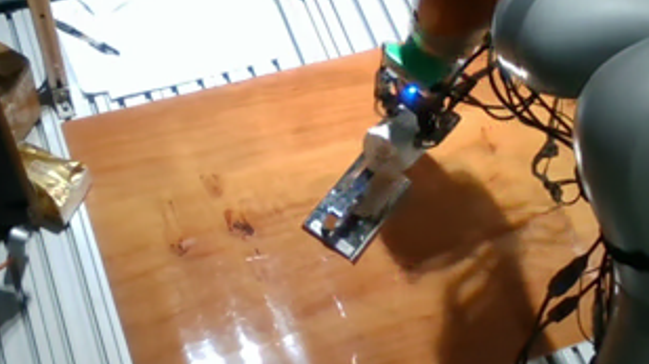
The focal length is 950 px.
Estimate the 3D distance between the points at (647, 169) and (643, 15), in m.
0.185
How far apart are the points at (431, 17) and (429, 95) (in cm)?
17.9
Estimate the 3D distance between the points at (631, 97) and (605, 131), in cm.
3.3
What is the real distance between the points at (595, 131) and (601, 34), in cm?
15.1
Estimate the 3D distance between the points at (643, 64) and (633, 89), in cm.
2.9
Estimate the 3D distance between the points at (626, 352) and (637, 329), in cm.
3.0
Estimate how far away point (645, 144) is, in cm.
77.1
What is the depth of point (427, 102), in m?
1.332
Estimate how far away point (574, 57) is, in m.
0.919
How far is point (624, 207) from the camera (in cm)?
81.3
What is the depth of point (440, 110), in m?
1.360
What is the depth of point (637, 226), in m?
0.824
